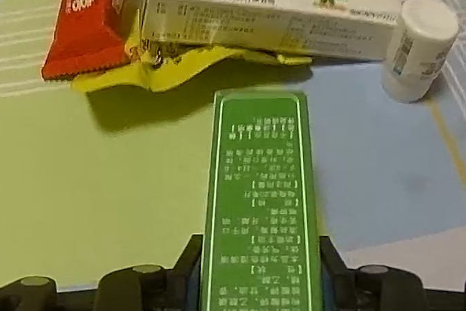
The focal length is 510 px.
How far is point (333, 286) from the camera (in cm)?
11.4
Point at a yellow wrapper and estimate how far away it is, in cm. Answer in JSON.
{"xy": [167, 69], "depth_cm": 21.9}
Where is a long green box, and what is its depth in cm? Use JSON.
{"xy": [260, 206], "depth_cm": 13.7}
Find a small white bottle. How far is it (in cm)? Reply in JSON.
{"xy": [414, 48], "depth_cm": 21.3}
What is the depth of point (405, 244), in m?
0.204
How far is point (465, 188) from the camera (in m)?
0.220
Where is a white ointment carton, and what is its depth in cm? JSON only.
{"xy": [270, 8], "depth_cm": 21.6}
